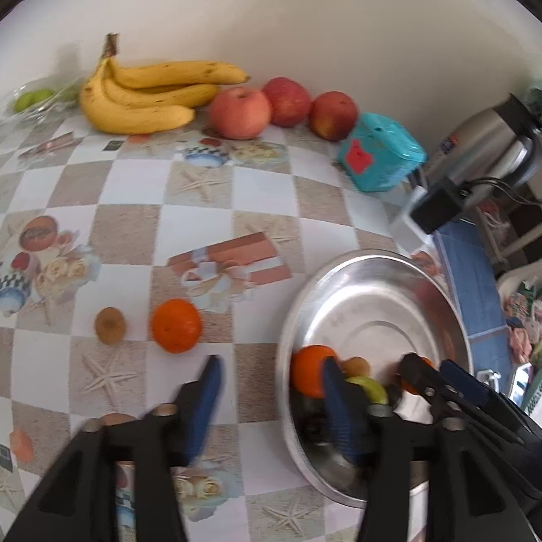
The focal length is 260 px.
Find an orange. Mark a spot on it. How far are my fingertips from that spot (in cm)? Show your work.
Where the fingertips would meet: pixel (268, 360), depth: about 13.1 cm
Orange: pixel (175, 324), depth: about 15.6 cm
Forward = object depth - fingertip depth = 15.6 - 13.1 = 2.5 cm
Right of the fingertips: about -6.0 cm
Down from the fingertips: about -1.5 cm
Straight-line distance = sqrt(forward^2 + right^2 + down^2) = sqrt(2.5^2 + (-6.0)^2 + (-1.5)^2) = 6.7 cm
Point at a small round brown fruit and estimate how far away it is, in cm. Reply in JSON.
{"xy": [110, 322], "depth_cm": 15.1}
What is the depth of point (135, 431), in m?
0.066
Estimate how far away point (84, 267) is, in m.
0.174
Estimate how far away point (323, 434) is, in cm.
16.6
